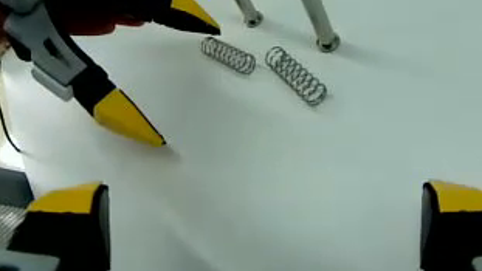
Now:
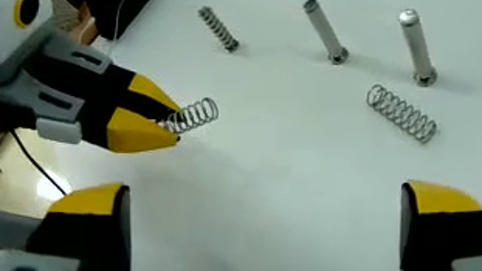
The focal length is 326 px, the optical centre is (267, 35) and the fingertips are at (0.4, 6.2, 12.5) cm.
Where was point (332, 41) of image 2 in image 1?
[247, 4]
